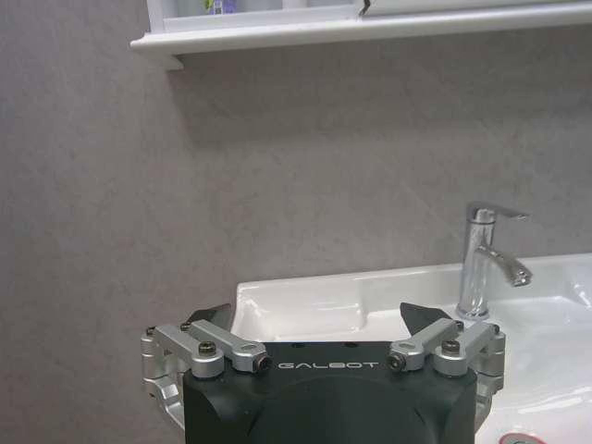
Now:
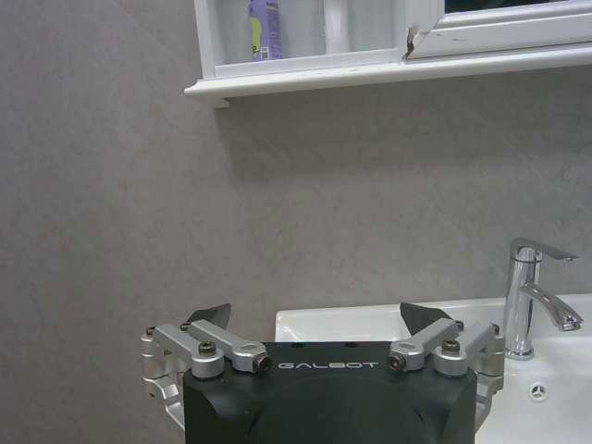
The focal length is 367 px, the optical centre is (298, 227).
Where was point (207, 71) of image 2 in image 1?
[155, 25]
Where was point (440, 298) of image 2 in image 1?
[401, 265]
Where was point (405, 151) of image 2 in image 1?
[365, 116]
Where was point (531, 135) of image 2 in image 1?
[486, 101]
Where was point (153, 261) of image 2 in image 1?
[105, 235]
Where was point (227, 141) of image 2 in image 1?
[181, 106]
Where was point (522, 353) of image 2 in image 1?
[478, 314]
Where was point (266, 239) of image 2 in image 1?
[226, 208]
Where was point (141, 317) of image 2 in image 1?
[96, 295]
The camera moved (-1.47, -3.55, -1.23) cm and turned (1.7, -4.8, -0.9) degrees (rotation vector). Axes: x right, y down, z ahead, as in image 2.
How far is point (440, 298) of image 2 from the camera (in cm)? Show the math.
Same point in image 1: (401, 265)
Lens distortion: small
Corrected for the turn = (401, 265) rotated by (-1.7, 4.8, 0.9) degrees = (435, 279)
Parallax in y = 279 − 298 = -19 px
Pixels from centre = 279 − 227 = 52 px
Depth = (focal length × move down − pixels from centre × move ahead) ÷ parallax = (367 × (-3.55) − 52 × (-1.23)) ÷ (-19) = (-1302.85 − (-63.96)) ÷ (-19) = -1238.89 ÷ (-19) = 65.2 cm
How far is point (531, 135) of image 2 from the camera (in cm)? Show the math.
Same point in image 1: (486, 101)
Lens distortion: small
Corrected for the turn = (486, 101) rotated by (-1.7, 4.8, 0.9) degrees = (527, 111)
Parallax in y = 111 − 135 = -24 px
Pixels from centre = 111 − 227 = -116 px
Depth = (focal length × move down − pixels from centre × move ahead) ÷ parallax = (367 × (-3.55) − (-116) × (-1.23)) ÷ (-24) = (-1302.85 − 142.68) ÷ (-24) = -1445.53 ÷ (-24) = 60.2 cm
